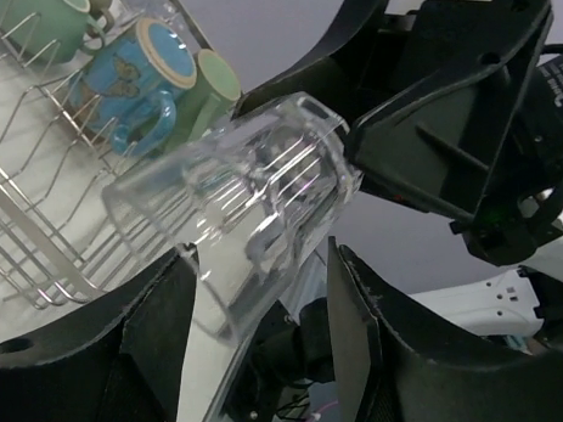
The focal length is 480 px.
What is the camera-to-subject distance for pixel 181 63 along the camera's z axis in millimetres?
492

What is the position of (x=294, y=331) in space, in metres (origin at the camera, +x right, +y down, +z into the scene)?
(0.016, 0.148, 0.588)

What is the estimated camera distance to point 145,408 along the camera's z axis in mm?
99

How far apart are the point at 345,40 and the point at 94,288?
0.241 m

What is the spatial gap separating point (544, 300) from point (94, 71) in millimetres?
529

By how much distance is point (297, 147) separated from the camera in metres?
0.150

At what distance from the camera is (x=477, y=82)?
190 millimetres

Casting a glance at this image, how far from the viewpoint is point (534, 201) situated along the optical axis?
0.318 m

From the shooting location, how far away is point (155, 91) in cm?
47.5

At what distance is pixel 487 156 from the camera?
0.628ft

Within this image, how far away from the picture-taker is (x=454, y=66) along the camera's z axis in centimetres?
18.0

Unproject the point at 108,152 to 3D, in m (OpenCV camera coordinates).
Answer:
(-0.201, -0.068, 0.548)

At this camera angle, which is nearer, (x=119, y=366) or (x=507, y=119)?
(x=119, y=366)

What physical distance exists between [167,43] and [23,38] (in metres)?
0.141

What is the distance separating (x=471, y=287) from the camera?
0.535 m

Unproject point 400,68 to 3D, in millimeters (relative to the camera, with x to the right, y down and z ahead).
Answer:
(56, -67, 222)

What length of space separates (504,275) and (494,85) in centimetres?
39.7

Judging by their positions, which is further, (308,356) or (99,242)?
(308,356)

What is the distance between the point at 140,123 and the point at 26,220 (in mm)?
198

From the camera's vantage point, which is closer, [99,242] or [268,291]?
[268,291]

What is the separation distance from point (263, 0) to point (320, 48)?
22.23 inches

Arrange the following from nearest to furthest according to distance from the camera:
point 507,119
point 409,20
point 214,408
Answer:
point 507,119 < point 409,20 < point 214,408

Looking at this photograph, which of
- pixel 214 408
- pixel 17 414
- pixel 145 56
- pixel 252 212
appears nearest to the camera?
pixel 17 414
